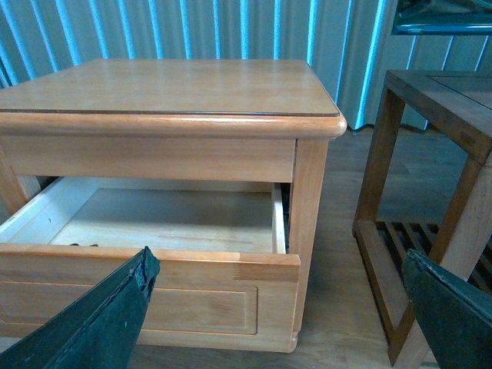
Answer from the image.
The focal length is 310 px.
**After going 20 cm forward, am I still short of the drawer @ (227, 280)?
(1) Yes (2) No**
(2)

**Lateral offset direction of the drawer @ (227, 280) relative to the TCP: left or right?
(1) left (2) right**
(1)

